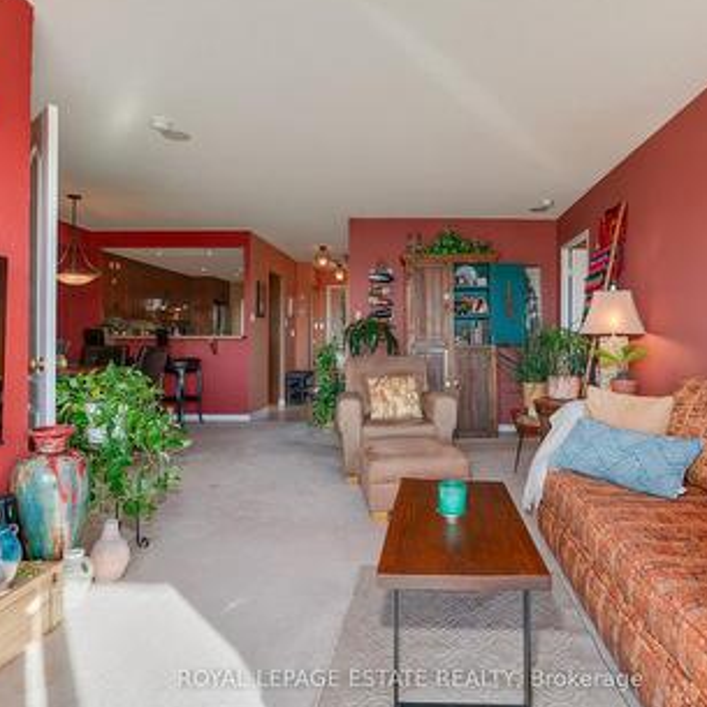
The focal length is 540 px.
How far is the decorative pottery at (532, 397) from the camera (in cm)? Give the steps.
Edges: (533, 382), (533, 417)
Physical size ≈ 32.7 cm
Apparent size = 417 − 382 = 35 px
Distance = focal length × physical size / apparent size = 540 × 32.7 / 35 = 504.5 cm
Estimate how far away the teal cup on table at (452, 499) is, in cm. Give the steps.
Edges: (452, 479), (452, 520)
Physical size ≈ 15.2 cm
Apparent size = 520 − 479 = 41 px
Distance = focal length × physical size / apparent size = 540 × 15.2 / 41 = 200.2 cm
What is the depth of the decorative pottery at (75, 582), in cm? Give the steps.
Edges: (75, 548), (78, 606)
Physical size ≈ 24.4 cm
Apparent size = √((78 − 75)² + (606 − 548)²) = 58 px
Distance = focal length × physical size / apparent size = 540 × 24.4 / 58 = 227.2 cm
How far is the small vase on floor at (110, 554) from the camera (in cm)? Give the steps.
Edges: (118, 521), (93, 579)
Physical size ≈ 28.5 cm
Apparent size = √((118 − 93)² + (579 − 521)²) = 63 px
Distance = focal length × physical size / apparent size = 540 × 28.5 / 63 = 244.3 cm
